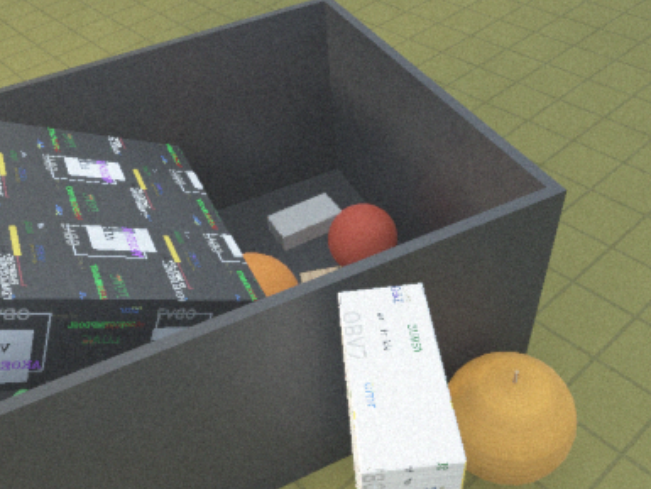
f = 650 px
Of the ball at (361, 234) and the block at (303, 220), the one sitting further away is the block.
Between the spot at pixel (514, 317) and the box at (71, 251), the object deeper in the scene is the spot at pixel (514, 317).
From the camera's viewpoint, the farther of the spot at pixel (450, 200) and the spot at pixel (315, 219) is the spot at pixel (315, 219).
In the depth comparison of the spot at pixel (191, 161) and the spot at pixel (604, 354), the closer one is the spot at pixel (604, 354).
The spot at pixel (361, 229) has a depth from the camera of 50.5 cm.
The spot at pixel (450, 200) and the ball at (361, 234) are 7.7 cm apart.
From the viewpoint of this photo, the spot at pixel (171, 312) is 35.7 cm away.
